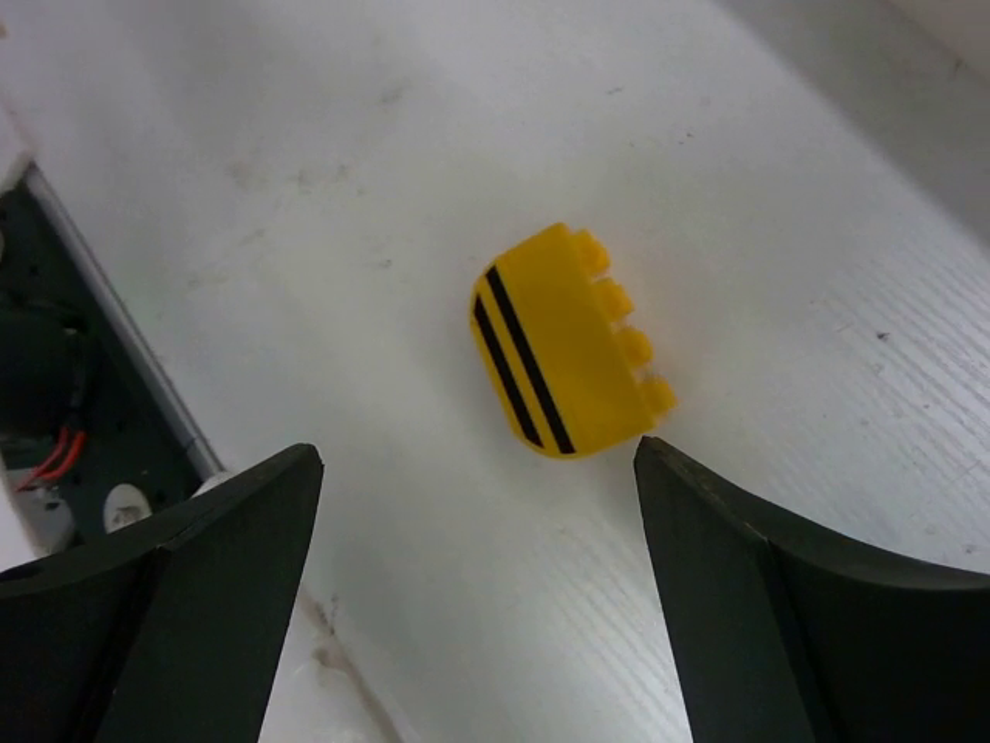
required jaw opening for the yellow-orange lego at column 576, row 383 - 4.2 centimeters
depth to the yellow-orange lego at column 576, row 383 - 16.8 centimeters
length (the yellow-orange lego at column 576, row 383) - 6.2 centimeters
